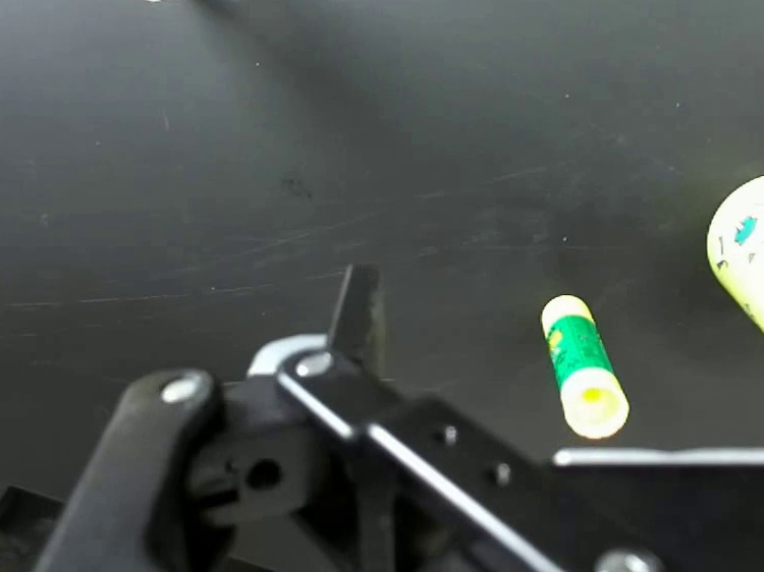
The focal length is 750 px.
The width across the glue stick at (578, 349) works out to 2.9 cm.
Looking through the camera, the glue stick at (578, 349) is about 40.2 cm away.
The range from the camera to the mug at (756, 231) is 40.1 cm.
